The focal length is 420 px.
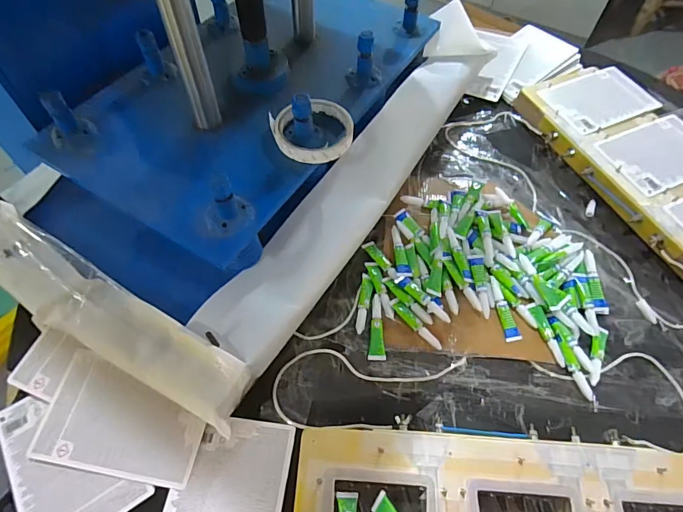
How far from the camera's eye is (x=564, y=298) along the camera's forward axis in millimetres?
516

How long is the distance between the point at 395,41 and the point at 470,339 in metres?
0.418

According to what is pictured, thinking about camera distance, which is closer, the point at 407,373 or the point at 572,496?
the point at 572,496

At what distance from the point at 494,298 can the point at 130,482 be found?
453 mm

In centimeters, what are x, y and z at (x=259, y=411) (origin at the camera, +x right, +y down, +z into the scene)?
(-9.0, 17.2, 46.5)

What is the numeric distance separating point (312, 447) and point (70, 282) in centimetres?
30.5

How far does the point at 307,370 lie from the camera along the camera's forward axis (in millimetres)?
493

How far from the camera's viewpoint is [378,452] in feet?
1.363

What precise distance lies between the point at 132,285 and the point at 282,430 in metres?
0.223

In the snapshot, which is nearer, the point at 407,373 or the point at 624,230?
the point at 407,373

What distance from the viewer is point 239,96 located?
51.9 centimetres

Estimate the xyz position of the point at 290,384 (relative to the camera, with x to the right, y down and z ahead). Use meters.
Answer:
(-0.058, 0.148, 0.483)

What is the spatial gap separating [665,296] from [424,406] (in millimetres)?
358

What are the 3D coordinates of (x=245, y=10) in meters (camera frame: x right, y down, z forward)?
(-0.106, -0.273, 0.468)

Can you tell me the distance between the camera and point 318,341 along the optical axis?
1.672ft

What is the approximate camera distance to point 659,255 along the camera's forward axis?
1.903ft

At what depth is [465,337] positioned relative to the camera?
0.512 m

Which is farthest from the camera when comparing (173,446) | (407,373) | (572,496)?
(407,373)

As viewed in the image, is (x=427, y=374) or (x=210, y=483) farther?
(x=427, y=374)

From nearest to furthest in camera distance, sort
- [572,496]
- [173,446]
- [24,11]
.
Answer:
[572,496] < [173,446] < [24,11]

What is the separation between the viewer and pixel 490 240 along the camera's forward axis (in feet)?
1.809

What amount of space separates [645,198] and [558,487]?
0.420 meters

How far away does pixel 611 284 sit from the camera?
0.562 metres
